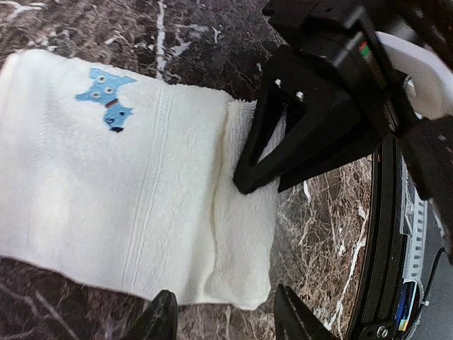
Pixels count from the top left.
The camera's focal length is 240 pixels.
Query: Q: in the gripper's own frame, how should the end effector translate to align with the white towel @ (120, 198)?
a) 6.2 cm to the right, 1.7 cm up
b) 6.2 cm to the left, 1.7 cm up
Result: b)
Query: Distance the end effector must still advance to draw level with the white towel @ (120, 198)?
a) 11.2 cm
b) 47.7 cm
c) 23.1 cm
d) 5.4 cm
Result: d)
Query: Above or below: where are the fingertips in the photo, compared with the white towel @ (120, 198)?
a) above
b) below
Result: b)
